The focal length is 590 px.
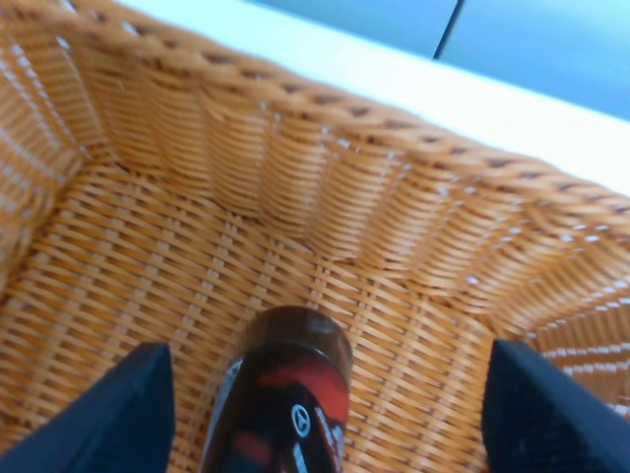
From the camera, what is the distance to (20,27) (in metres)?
0.21

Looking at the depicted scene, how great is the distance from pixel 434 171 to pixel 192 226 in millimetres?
117

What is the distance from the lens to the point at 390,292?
270 millimetres

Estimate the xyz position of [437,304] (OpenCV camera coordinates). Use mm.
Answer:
(57, 30, 270)

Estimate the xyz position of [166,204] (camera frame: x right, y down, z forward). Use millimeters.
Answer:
(-67, -16, 274)

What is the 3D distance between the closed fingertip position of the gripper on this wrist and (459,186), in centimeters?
11.5

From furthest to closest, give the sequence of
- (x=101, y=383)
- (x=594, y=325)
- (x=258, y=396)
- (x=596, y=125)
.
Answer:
1. (x=596, y=125)
2. (x=594, y=325)
3. (x=258, y=396)
4. (x=101, y=383)

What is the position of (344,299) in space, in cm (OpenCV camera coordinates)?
(1.4, 2.7, 26.9)

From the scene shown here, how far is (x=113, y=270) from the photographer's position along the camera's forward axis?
0.27 metres

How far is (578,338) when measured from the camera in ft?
0.78

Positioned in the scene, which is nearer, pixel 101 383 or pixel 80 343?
pixel 101 383

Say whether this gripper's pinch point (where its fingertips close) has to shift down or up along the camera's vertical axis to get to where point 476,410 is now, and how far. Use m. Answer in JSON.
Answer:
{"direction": "down", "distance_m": 0.043}

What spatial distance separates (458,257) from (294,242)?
74 millimetres

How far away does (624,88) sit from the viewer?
1.075 ft

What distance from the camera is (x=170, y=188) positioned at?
0.27 meters

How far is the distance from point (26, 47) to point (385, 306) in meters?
0.18

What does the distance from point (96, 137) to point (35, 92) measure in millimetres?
34

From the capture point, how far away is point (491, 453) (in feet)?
0.38

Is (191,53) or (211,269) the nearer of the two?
(191,53)

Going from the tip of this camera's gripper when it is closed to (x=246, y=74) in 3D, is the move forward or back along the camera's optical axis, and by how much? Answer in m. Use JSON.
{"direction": "forward", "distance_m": 0.084}

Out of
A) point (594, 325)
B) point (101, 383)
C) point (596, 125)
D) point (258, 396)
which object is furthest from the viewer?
point (596, 125)

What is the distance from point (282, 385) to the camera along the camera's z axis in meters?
0.20

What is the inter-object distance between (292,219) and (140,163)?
0.07m

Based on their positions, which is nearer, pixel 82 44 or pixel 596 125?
pixel 82 44

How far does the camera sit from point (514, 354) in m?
0.11

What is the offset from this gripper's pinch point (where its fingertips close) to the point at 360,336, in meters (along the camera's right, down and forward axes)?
(0.017, 0.012, 0.144)

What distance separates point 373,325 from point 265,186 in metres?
0.08
